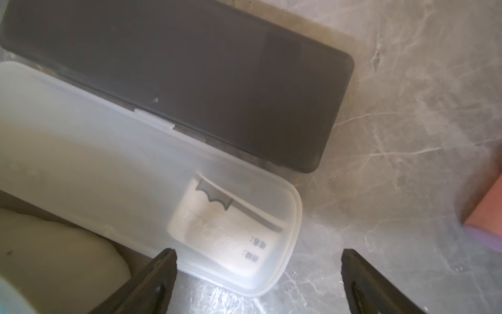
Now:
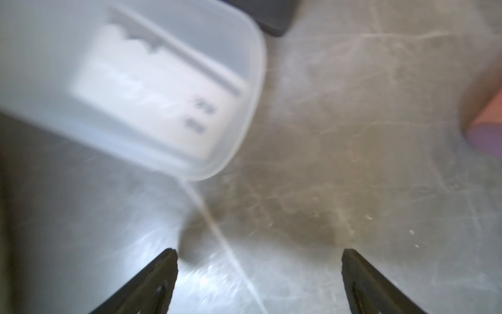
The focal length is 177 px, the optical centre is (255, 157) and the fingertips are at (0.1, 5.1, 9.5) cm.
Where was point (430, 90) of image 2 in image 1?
[429, 192]
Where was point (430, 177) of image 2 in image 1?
[437, 261]
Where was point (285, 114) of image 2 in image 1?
[313, 216]
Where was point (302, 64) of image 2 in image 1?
[324, 179]
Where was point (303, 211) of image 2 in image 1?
[332, 293]
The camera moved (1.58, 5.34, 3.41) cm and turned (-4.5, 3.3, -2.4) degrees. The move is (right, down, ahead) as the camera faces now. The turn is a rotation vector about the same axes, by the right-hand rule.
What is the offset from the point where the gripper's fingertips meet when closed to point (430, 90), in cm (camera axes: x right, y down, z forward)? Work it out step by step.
Same point in image 1: (429, 192)
Lens distortion: small
With the camera's turn undone = (429, 192) rotated by (4.5, -3.3, 2.4) degrees = (407, 183)
Shift in y = 183 - 90 = 93 px
Pixels from centre = 183 - 157 = 26 px
Depth = (focal length · move down - pixels from centre · move ahead) / shift = (177 · 5.34 - 26 · 3.41) / 93 = (945.18 - 88.66) / 93 = 856.52 / 93 = 9.2 cm
Right of the camera ≈ 9.2 cm
Down from the camera ≈ -3.3 cm
From the fingertips = (right, down, depth) - fingertips = (9.2, -3.3, 9.2) - (0.1, 5.1, 9.5) = (9.1, -8.4, -0.3) cm
If I closed now, would that point be between the fingertips? no
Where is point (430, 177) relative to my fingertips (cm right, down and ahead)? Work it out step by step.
Same point in image 1: (437, 261)
Lens distortion: small, but non-square pixels can throw off triangulation
Estimated depth ≈ 10.4 cm
Right of the camera = (x - centre x) · depth / focal length = (430 - 255) · 10.4 / 177 = 10.3 cm
Down from the camera = (y - centre y) · depth / focal length = (177 - 157) · 10.4 / 177 = 1.2 cm
From the fingertips = (right, down, depth) - fingertips = (10.3, 1.2, 10.4) - (0.1, 5.1, 9.5) = (10.2, -3.9, 0.9) cm
If I closed now, would that point be between the fingertips? no
